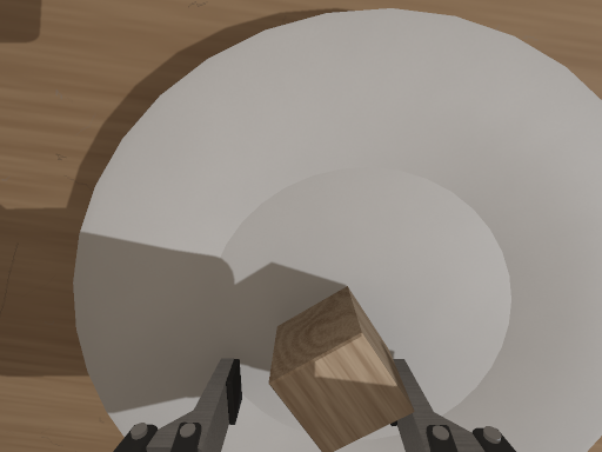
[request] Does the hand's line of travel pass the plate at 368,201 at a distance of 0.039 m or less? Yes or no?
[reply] no
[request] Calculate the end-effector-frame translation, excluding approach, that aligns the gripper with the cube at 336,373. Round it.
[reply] 0.01 m to the right and 0.03 m up.
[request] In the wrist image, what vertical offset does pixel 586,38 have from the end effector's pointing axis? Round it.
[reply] 0.13 m up in the tool frame.
